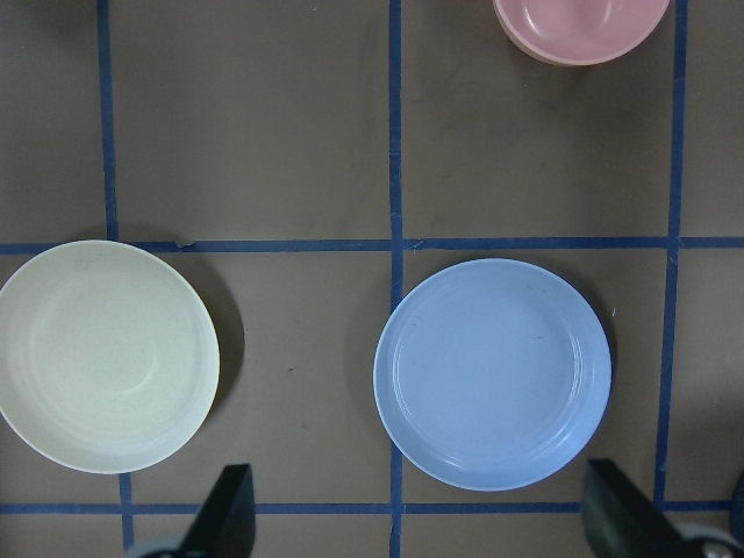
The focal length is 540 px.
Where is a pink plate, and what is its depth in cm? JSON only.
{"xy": [559, 31], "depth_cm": 44.2}
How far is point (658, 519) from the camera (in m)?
0.12
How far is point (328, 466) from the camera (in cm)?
49.2
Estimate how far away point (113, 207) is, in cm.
47.0
